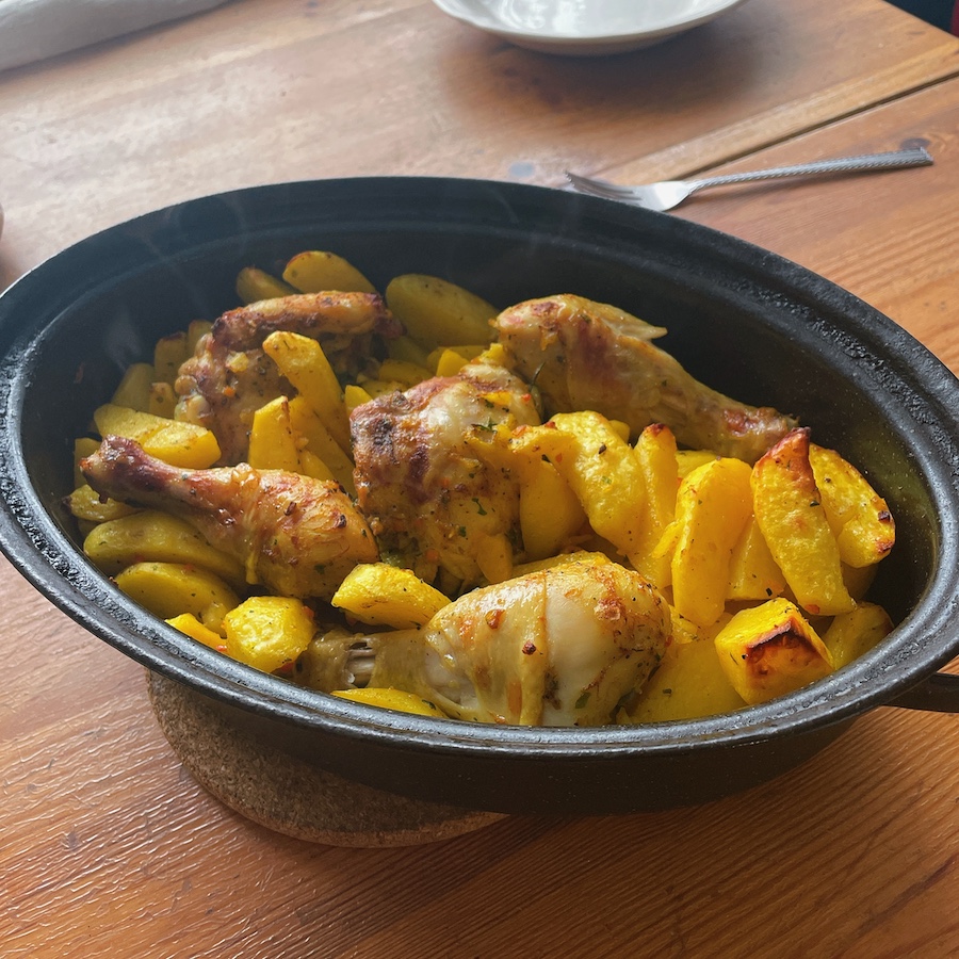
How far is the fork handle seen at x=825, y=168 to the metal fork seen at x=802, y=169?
12 millimeters

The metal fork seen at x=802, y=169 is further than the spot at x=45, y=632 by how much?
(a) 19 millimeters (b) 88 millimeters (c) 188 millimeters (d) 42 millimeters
c

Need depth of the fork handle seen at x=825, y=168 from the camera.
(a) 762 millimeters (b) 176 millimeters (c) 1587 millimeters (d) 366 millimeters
a

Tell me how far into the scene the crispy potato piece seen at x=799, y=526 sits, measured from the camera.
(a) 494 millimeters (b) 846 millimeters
a

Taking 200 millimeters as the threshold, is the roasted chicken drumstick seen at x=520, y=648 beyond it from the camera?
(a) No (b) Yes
b

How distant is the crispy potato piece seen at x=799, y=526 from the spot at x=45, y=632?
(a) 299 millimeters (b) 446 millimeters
a

